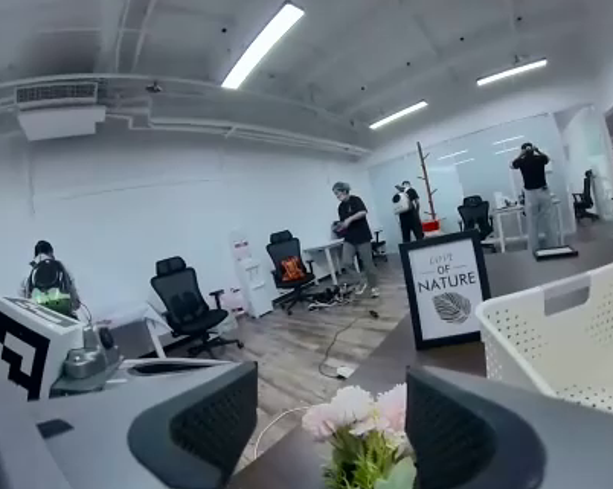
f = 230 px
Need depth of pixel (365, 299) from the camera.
9.8 ft.
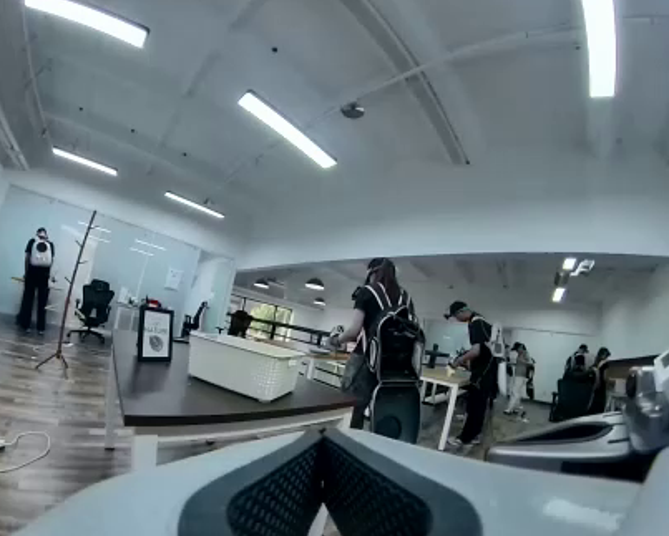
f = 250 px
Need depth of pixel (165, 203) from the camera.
15.8 ft.
